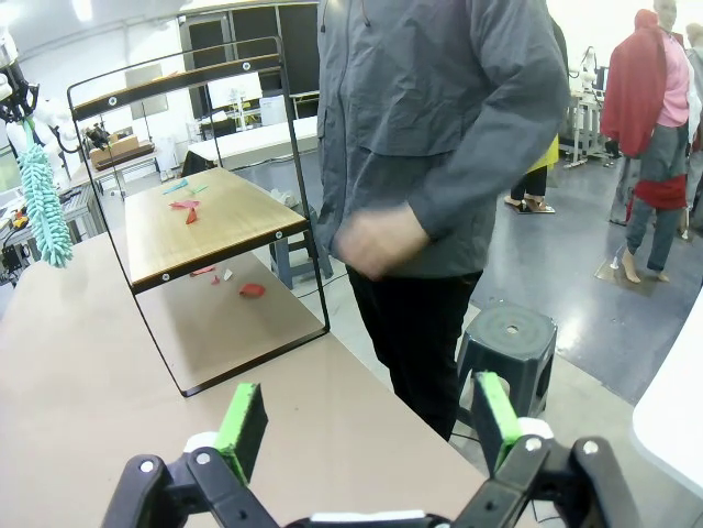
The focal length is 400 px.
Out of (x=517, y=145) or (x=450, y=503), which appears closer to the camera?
(x=450, y=503)

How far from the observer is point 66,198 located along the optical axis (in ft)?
7.244

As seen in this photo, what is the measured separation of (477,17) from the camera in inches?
16.10

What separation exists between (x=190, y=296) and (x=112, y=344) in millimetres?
168

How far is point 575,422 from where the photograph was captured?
1.178 metres

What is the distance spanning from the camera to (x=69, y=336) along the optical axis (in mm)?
642

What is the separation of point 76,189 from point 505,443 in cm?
285.8

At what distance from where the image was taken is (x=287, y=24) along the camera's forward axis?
6674 mm

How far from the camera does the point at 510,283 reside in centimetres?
204.0

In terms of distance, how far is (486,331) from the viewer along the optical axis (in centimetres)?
113.7

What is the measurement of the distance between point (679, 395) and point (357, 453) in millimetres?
344

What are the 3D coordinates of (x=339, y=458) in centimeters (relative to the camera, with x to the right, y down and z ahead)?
(-0.5, 17.1, 35.1)

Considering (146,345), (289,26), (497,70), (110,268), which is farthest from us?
(289,26)

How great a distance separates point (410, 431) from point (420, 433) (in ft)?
0.033

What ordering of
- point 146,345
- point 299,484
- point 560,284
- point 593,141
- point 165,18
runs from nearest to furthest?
1. point 299,484
2. point 146,345
3. point 560,284
4. point 593,141
5. point 165,18

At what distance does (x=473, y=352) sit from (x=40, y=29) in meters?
6.338

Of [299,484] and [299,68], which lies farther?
[299,68]

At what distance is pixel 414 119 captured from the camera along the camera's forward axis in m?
0.525

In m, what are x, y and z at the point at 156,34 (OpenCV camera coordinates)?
(-3.040, -3.891, 5.154)

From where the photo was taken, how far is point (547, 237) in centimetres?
238.0

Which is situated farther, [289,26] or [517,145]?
[289,26]

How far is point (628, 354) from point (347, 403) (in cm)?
156.0

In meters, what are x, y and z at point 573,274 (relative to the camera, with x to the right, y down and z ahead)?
(1.266, -0.008, 1.971)
